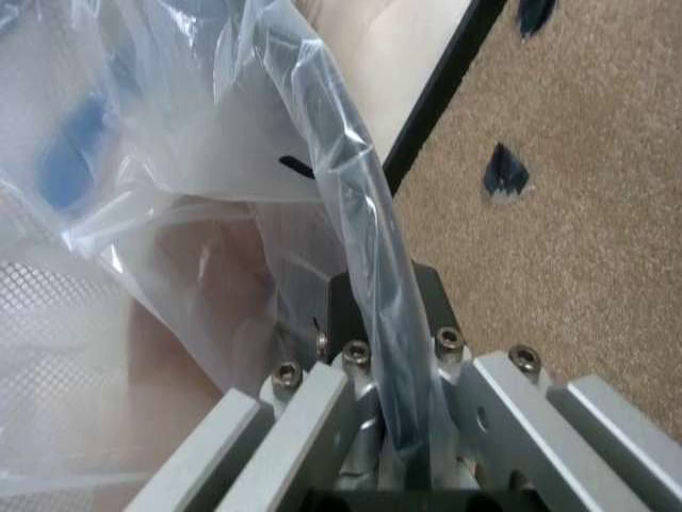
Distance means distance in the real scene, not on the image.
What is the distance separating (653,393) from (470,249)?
21.4 cm

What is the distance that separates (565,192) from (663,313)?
123 mm

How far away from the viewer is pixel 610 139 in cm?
34.8

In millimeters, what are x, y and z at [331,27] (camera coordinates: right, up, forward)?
(-6, 189, 374)

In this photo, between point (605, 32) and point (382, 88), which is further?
point (382, 88)

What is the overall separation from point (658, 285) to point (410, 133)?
12.33 inches

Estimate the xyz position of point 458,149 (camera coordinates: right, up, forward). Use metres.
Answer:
(0.171, 0.114, 0.484)

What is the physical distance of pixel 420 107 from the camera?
0.490 meters

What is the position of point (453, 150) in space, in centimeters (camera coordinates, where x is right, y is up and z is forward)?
(16.6, 11.5, 49.2)

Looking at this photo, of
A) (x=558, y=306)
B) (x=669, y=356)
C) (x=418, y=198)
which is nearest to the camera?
(x=669, y=356)

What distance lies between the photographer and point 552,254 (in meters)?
0.384

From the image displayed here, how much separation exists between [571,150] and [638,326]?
14.9 cm

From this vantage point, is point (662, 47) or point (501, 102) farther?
point (501, 102)

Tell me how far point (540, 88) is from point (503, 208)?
0.112 metres

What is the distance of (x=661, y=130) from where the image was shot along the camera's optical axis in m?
0.317

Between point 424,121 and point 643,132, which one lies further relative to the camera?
point 424,121

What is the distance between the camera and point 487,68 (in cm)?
45.6

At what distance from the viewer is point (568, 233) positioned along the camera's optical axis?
37.3 centimetres

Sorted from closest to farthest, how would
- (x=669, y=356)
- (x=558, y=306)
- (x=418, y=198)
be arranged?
(x=669, y=356) < (x=558, y=306) < (x=418, y=198)

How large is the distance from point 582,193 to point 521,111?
0.106 metres

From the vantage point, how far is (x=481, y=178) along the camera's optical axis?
457mm

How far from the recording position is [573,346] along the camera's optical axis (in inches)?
14.17

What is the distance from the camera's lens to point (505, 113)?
1.428 feet
